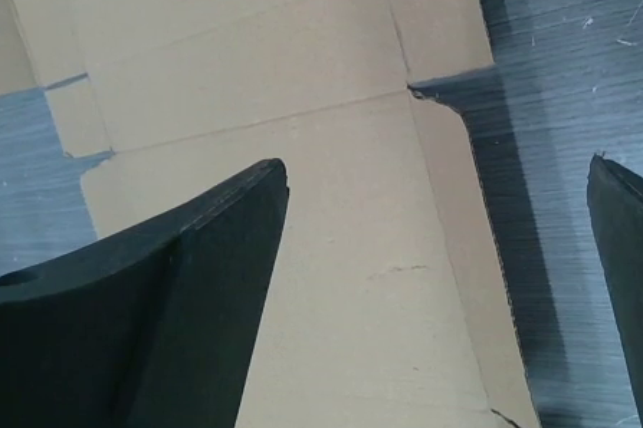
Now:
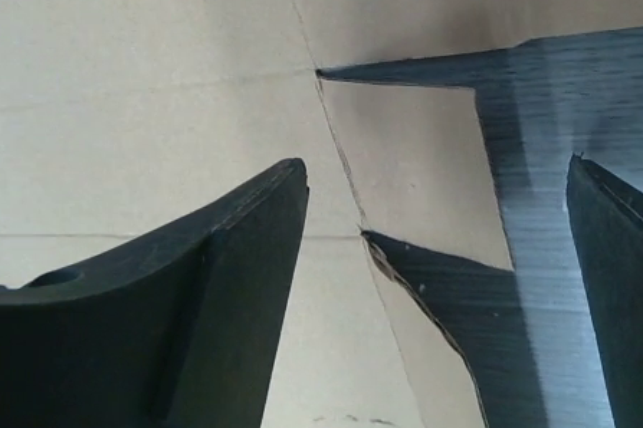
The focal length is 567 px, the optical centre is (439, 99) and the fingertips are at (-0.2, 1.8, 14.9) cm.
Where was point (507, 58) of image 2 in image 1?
out of view
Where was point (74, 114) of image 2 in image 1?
[235, 31]
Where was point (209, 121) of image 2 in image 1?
[318, 19]
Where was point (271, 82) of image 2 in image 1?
out of view
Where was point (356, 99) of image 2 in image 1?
out of view
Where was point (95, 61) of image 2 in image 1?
out of view
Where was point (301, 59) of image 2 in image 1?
out of view
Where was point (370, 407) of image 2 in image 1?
[411, 254]
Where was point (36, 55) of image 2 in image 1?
out of view
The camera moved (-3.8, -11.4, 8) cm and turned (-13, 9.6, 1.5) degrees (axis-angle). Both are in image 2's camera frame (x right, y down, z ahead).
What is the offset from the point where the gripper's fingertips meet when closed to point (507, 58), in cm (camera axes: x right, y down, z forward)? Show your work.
In image 1: out of view, so can't triangulate
Depth by eye ≈ 14.9 cm
Right of the camera = (x - centre x) · depth / focal length = (507 - 439) · 14.9 / 567 = 1.8 cm
Down from the camera = (y - centre y) · depth / focal length = (58 - 99) · 14.9 / 567 = -1.1 cm
From the fingertips = (right, down, depth) - fingertips = (1.8, -1.1, 14.9) - (-0.2, 1.8, 14.9) = (2.0, -2.9, 0.0) cm
Is that point where the fingertips would close? no
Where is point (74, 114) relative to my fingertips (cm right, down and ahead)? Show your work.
In image 1: (235, 31)
Lens distortion: small
With the camera's turn undone = (235, 31) rotated by (13, -9.6, -1.5) degrees = (100, -110)
Parallax in y = -110 - 114 = -224 px
Pixels from centre = -110 - 99 = -209 px
Depth = (focal length · move down - pixels from centre · move ahead) / parallax = (567 · (-11.4) - (-209) · 8) / (-224) = (-6463.8 - (-1672)) / (-224) = -4791.8 / (-224) = 21.4 cm
Right of the camera ≈ -14.0 cm
Down from the camera ≈ 0.5 cm
From the fingertips = (right, down, depth) - fingertips = (-14.0, 0.5, 21.4) - (-0.2, 1.8, 14.9) = (-13.8, -1.3, 6.5) cm
Is that point where the fingertips would close? no
